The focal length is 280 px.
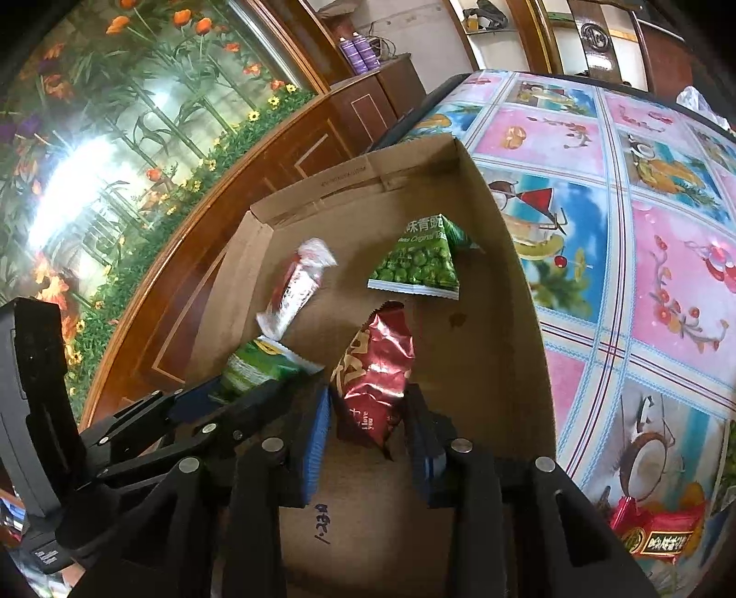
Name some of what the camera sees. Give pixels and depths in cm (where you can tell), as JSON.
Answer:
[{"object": "counter", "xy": [644, 239]}, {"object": "shiny dark-red foil packet", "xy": [375, 368], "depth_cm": 11.1}]

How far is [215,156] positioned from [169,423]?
3.113ft

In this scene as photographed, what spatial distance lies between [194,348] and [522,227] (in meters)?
0.25

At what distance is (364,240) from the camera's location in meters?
0.20

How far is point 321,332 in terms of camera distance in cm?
17.5

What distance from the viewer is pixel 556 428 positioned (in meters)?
0.10

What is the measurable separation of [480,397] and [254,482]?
100 millimetres

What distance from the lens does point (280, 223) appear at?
26.1 cm

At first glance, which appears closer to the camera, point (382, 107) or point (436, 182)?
point (436, 182)

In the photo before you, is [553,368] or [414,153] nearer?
[553,368]

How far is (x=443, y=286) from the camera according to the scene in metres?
0.13

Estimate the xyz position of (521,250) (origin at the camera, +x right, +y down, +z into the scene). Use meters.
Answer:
(0.099, -0.043, 0.154)

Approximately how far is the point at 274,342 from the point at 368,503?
0.10 metres

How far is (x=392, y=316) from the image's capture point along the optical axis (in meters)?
0.12

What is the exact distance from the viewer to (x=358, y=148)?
45.60 inches

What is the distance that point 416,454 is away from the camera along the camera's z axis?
0.08 metres

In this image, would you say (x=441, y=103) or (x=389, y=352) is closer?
(x=389, y=352)

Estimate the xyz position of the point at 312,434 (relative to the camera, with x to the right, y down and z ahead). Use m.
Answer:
(-0.016, 0.037, 0.085)
